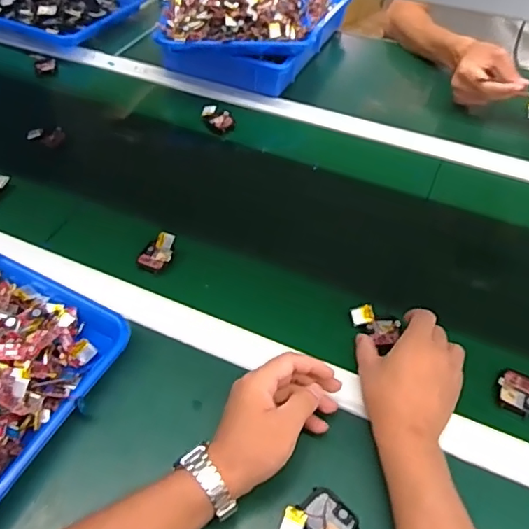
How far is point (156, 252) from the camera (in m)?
0.63
